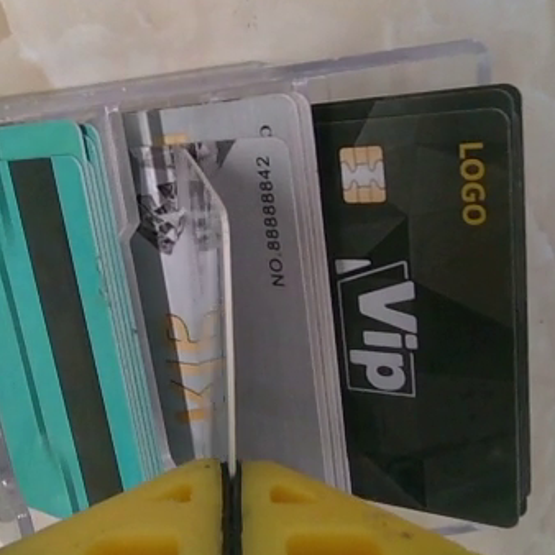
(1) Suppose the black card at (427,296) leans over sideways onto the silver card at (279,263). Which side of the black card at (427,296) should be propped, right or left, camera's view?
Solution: Left.
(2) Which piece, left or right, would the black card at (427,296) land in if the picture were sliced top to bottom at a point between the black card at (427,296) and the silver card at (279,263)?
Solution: Right.
